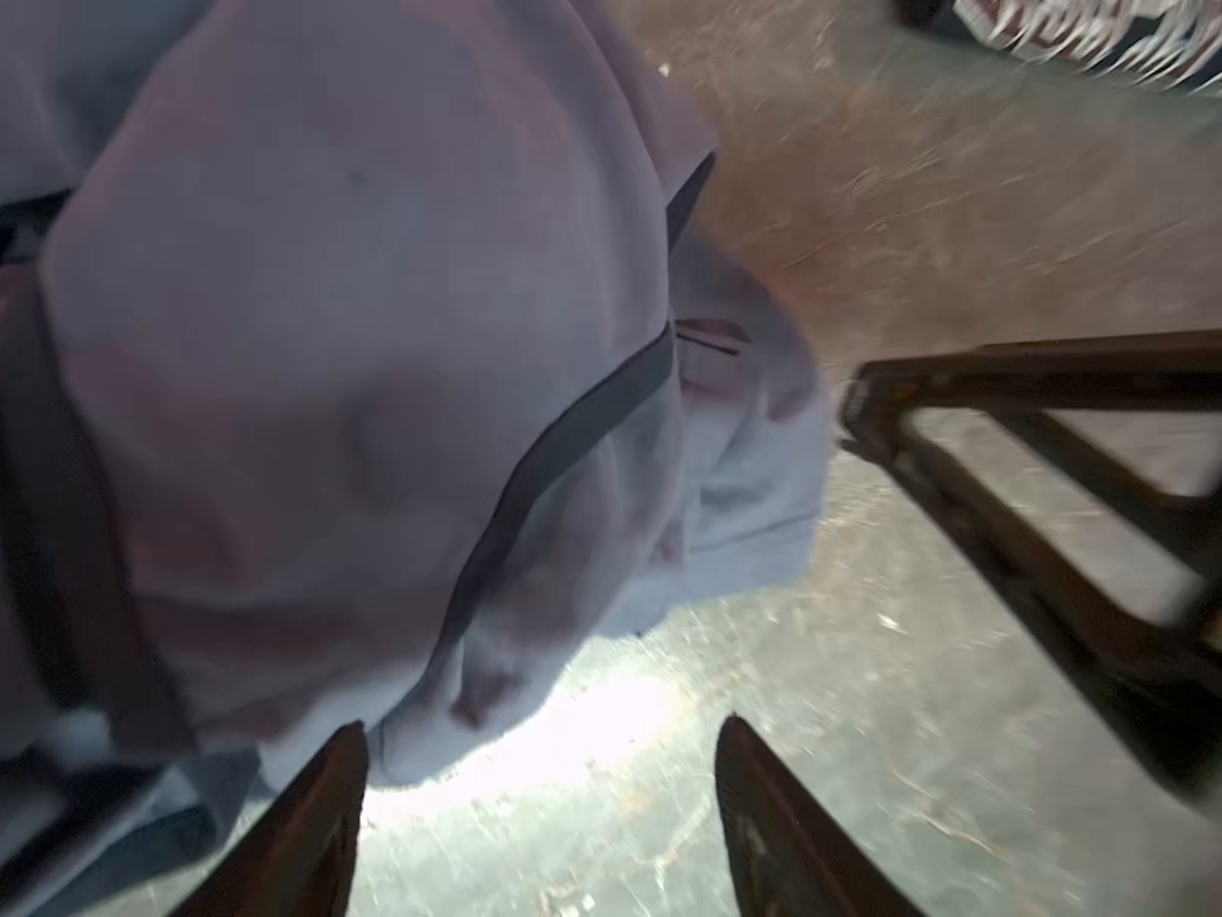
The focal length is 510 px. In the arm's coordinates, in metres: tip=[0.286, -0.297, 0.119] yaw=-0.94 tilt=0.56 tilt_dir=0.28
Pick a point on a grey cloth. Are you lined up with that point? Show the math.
Grey cloth: pixel (325, 415)
Spot straight below the gripper: (505, 656)
Error right in the image ≈ -0.043 m
Error up in the image ≈ 0.060 m
Image right, in the arm's axes = (cos(yaw), sin(yaw)) = (cos(-0.94), sin(-0.94)) = (0.590, -0.808)
Image up, in the arm's axes = (-sin(yaw), cos(yaw)) = (0.808, 0.590)
Move = error right · image right + error up · image up = -0.043 · (0.590, -0.808) + 0.060 · (0.808, 0.590) = (0.023, 0.070) m
New position = tip + move = (0.286, -0.297) + (0.023, 0.070) = (0.309, -0.227) m
Distance to move = √(0.023² + 0.070²) = 0.074 m
Lined up (within 0.02 m)? 0.074 ≥ 0.02, so no
